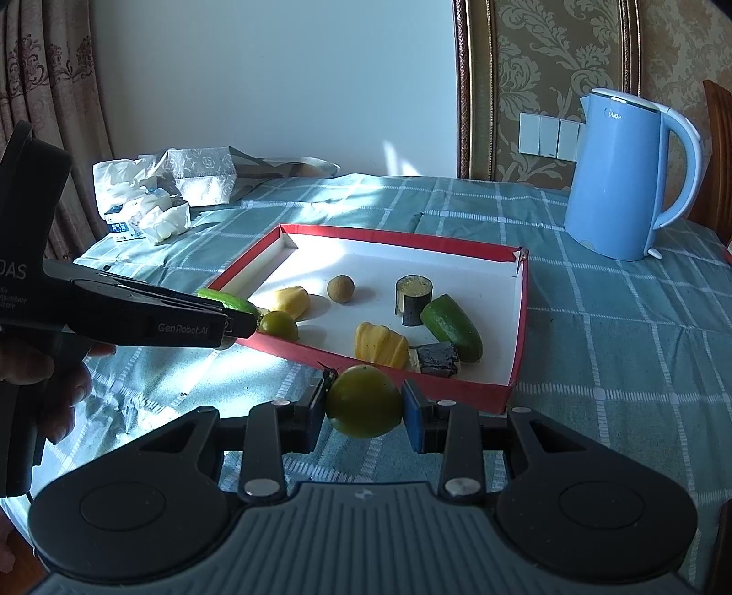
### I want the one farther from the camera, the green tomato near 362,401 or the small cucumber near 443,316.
The small cucumber is more distant.

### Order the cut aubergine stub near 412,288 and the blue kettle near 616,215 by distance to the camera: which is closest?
Should be the cut aubergine stub.

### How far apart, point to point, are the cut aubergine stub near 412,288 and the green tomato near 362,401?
Around 19.8 cm, point to point.

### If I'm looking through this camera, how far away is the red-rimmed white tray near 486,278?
Around 36.3 cm.

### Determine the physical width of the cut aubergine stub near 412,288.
3.1 cm

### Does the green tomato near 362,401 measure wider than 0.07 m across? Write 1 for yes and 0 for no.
0

